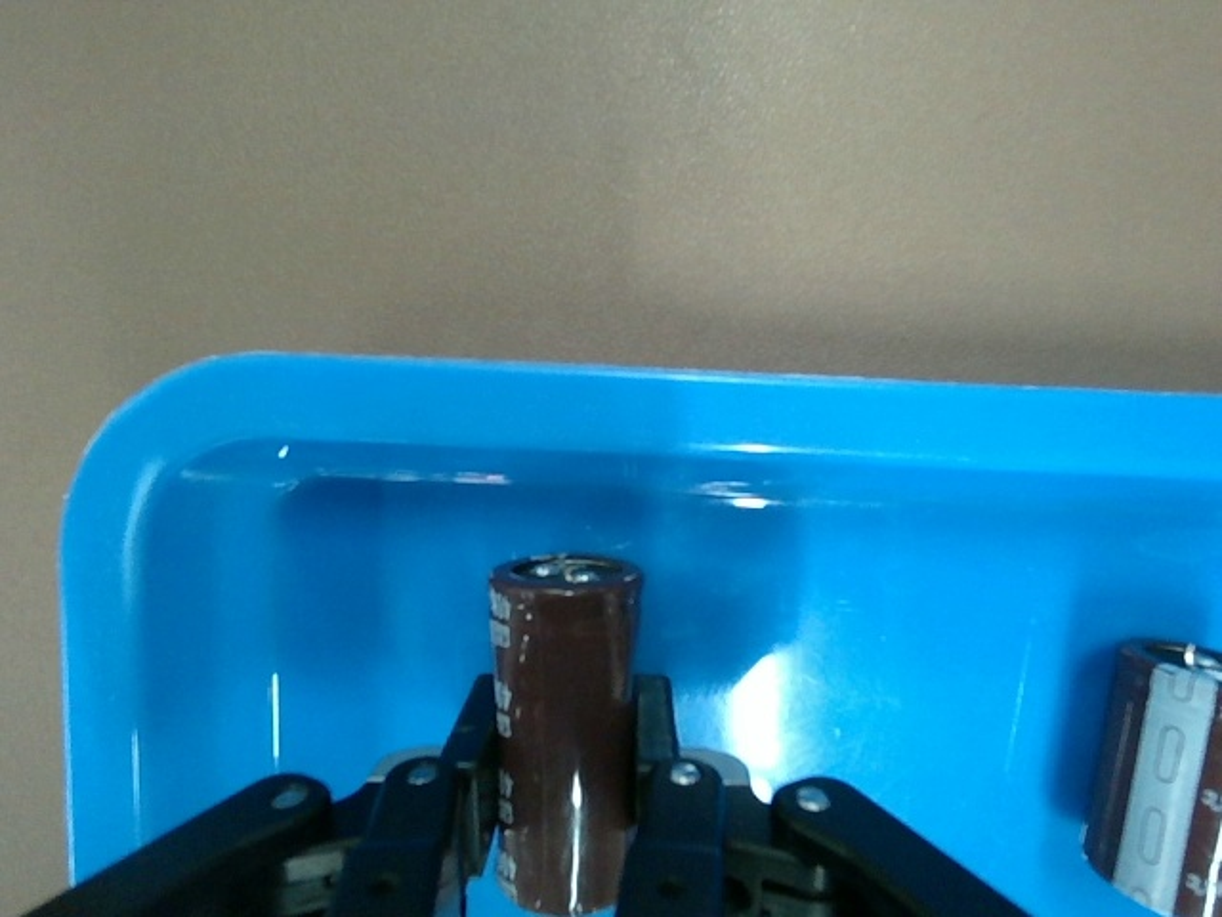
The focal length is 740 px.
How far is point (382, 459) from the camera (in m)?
0.14
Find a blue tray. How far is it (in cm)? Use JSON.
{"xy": [902, 572], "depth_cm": 15.6}
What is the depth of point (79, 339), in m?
0.15
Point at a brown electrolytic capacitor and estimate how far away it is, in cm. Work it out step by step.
Position in the image: (566, 610)
Opposite edges: (501, 734), (632, 734)
Span in the image = 632 - 501 = 131 px
True span ≈ 2.4 cm
Distance from the camera = focal length · true span / span in the image = 740 · 2.4 / 131 = 13.6 cm
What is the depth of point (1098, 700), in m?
0.16
